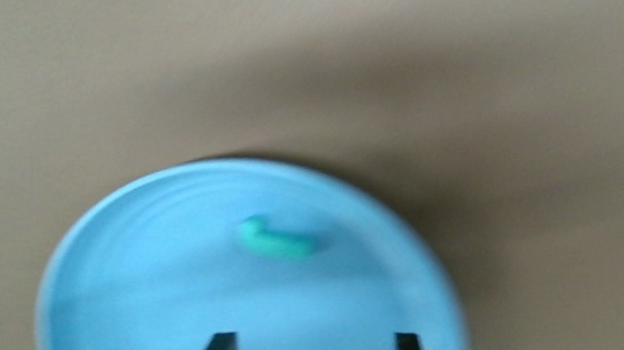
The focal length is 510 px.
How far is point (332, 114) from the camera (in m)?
0.223
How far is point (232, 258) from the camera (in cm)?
24.2
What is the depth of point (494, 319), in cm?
25.1
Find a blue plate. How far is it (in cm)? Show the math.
Position in the image: (270, 252)
Endpoints: (37, 317), (460, 317)
Apparent span = 460 − 37 = 423 px
True span ≈ 19.3 cm
Depth = focal length × true span / apparent span = 510 × 19.3 / 423 = 23.3 cm
